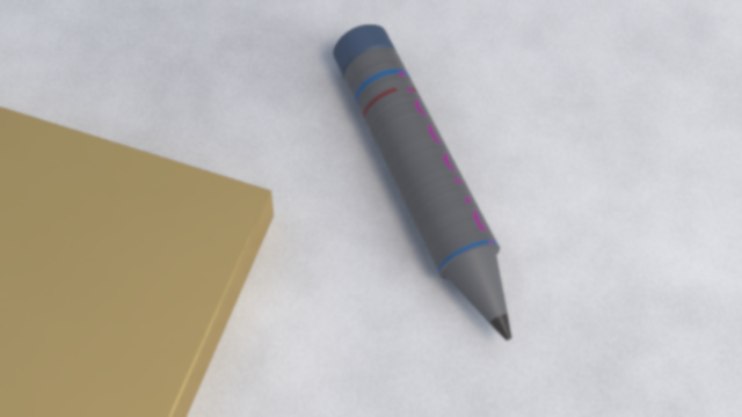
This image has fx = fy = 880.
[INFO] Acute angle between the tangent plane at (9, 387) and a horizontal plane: 0 deg
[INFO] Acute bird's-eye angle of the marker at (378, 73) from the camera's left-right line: 68 deg
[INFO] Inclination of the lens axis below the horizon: 61 deg
